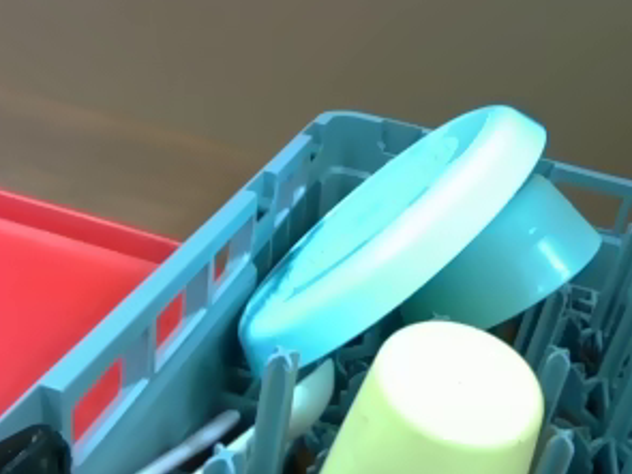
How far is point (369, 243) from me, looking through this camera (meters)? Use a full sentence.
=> From where the picture was taken, point (369, 243) is about 0.273m away.
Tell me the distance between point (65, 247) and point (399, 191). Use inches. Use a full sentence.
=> Going straight from point (65, 247) to point (399, 191) covers 9.7in.
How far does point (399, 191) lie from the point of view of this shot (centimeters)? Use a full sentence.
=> The distance from the camera to point (399, 191) is 33.0cm.
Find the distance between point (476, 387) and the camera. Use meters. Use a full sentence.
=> Seen from the camera, point (476, 387) lies at a depth of 0.221m.
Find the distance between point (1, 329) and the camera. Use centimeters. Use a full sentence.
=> The distance from the camera to point (1, 329) is 39.7cm.
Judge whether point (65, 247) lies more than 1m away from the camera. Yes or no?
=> no
